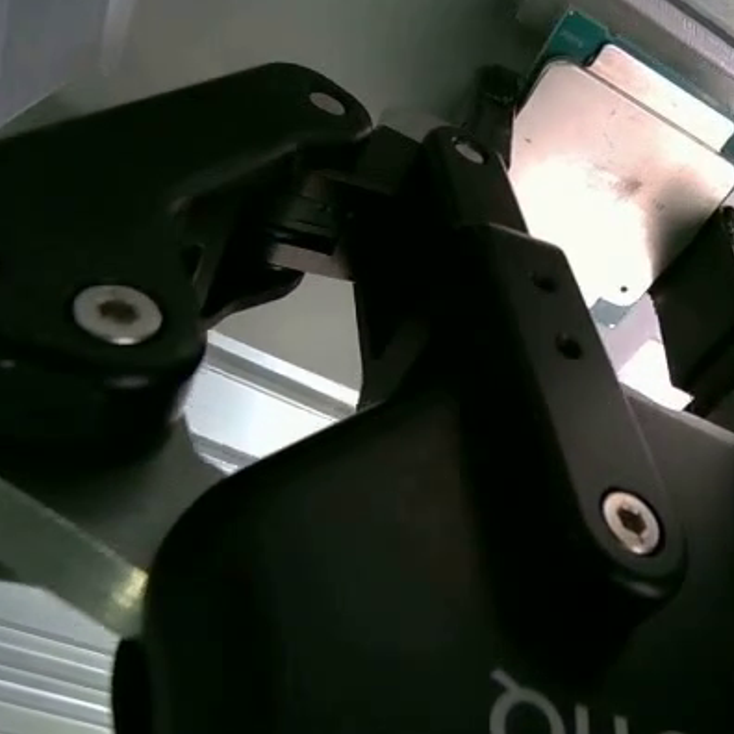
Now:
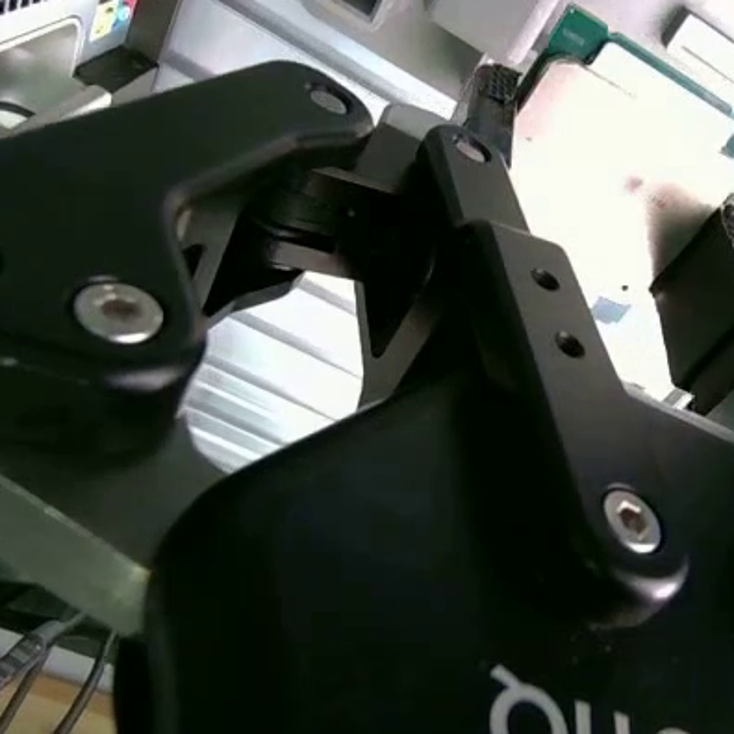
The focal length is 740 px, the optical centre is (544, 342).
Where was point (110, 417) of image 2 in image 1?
on the gripper
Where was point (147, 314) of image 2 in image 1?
on the gripper
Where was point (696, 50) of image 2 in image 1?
hidden
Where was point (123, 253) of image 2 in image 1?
on the gripper
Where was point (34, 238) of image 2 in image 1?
on the gripper
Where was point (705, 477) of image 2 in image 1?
on the gripper
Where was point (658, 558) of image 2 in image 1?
on the gripper
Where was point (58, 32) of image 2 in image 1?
out of view
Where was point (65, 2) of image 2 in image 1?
out of view
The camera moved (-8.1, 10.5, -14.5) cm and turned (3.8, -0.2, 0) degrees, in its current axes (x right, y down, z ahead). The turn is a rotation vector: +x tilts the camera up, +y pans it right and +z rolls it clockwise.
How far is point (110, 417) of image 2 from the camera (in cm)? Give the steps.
Same point in image 1: it moves with the camera, so can't triangulate
Depth by eye: about 6.1 cm
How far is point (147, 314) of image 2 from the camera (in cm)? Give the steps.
Same point in image 1: it moves with the camera, so can't triangulate
Depth by eye: about 6.5 cm
